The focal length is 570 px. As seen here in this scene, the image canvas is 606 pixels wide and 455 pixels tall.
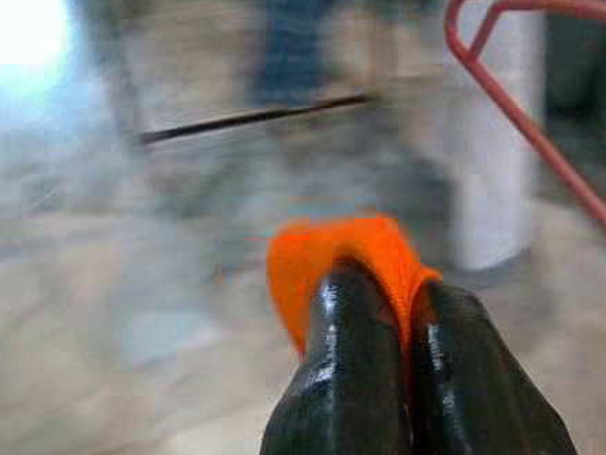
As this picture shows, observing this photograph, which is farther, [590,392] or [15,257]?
[15,257]

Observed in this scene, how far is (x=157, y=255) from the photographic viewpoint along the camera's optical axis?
970mm

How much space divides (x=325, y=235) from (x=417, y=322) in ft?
0.079

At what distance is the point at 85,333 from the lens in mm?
872

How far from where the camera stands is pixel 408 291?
8.0cm

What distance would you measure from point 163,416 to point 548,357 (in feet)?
1.902

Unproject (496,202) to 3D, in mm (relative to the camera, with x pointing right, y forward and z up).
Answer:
(280, 788, 36)

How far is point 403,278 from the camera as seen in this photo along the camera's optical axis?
8.0 cm

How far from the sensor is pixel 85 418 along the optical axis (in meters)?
0.798

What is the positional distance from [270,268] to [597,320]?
0.912m

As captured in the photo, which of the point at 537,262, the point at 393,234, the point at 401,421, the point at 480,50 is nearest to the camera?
the point at 401,421

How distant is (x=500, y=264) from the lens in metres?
0.946

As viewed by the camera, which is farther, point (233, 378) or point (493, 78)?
point (233, 378)

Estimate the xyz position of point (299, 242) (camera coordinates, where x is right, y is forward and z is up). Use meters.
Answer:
(0.000, 0.100, -0.003)

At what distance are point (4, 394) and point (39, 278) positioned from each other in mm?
194

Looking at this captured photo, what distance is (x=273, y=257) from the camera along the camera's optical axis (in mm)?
108

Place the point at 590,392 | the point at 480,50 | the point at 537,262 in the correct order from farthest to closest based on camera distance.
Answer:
the point at 537,262
the point at 590,392
the point at 480,50

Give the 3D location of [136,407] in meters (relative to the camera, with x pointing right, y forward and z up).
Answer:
(-0.235, 0.800, -0.256)

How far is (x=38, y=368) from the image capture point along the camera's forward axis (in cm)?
84.3

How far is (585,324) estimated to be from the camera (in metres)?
0.859

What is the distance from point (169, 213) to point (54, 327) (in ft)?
0.903

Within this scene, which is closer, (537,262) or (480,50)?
(480,50)

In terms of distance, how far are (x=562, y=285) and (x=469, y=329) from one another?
94.8cm
